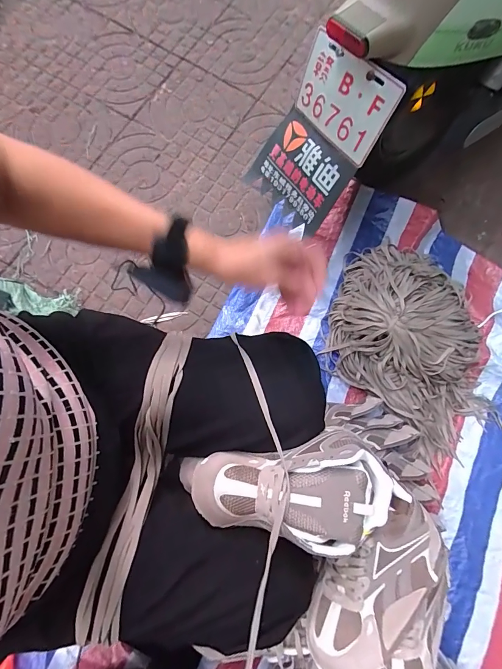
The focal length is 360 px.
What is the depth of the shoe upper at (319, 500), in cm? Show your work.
Endpoints: (204, 520), (395, 480)
Physical size ≈ 24.3 cm
Apparent size = √((395 − 204)² + (520 − 480)²) = 195 px
Depth = focal length × physical size / apparent size = 360 × 24.3 / 195 = 44.9 cm
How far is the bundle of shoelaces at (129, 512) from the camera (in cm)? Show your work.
Endpoints: (171, 334), (91, 645)
Physical size ≈ 39.6 cm
Apparent size = √((171 − 91)² + (645 − 334)²) = 321 px
Depth = focal length × physical size / apparent size = 360 × 39.6 / 321 = 44.4 cm
